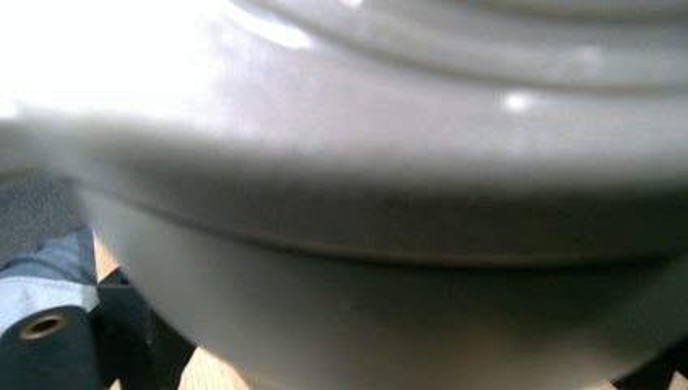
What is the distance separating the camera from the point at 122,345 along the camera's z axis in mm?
68

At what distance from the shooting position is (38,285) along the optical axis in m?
0.283

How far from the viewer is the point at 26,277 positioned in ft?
0.949

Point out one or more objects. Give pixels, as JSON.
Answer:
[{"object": "white cup", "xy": [390, 202]}]

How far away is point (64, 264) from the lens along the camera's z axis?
1.003 feet
